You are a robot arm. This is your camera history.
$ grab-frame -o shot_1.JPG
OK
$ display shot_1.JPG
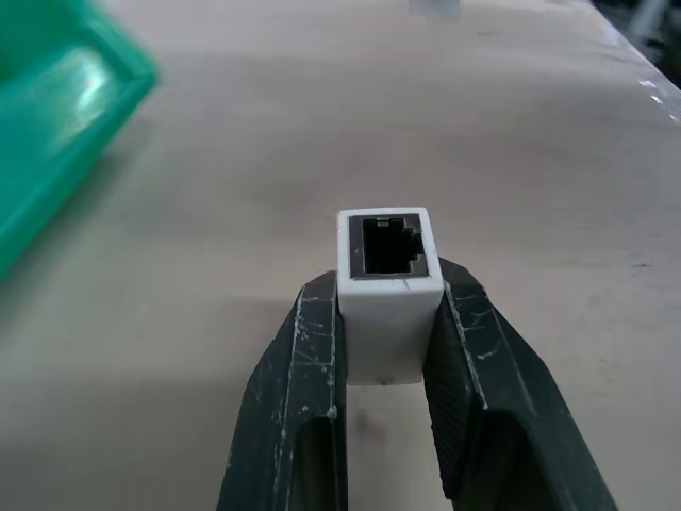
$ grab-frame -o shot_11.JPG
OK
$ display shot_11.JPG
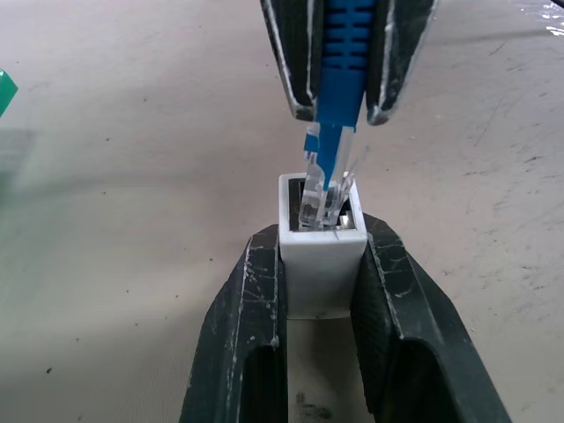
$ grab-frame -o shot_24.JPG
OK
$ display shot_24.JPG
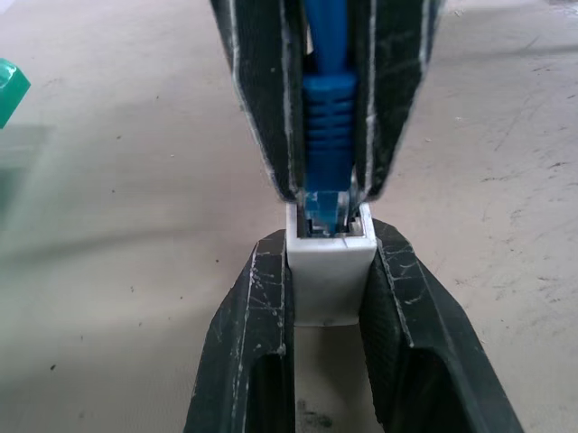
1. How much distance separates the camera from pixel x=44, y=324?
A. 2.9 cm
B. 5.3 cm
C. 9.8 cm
C
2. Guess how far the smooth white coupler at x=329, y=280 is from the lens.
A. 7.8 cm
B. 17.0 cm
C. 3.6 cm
A
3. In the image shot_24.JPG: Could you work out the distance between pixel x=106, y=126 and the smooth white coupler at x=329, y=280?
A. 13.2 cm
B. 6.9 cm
A
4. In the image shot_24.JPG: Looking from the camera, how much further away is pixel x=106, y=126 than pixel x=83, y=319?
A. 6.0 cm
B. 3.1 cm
A
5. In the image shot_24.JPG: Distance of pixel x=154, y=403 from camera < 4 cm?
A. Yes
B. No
B
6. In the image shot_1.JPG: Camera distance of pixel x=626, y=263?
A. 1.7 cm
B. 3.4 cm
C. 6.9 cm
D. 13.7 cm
D
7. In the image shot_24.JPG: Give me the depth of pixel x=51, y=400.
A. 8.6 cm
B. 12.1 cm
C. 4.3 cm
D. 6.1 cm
A
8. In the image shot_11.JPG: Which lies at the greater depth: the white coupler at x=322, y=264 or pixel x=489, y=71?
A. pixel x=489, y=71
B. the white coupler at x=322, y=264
A
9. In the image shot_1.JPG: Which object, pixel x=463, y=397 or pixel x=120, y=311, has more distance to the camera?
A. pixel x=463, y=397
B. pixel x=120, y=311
B
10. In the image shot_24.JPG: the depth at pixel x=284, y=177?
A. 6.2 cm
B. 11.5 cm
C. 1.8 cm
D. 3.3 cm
A
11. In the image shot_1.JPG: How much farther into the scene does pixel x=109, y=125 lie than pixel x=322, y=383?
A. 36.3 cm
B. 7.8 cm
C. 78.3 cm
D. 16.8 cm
B
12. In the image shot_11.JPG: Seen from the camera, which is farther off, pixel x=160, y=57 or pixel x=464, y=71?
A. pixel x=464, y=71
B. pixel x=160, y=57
B
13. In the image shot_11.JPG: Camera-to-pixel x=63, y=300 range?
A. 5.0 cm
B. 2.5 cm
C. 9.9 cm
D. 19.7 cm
C
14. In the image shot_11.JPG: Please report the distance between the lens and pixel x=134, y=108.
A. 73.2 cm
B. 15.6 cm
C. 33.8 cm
B
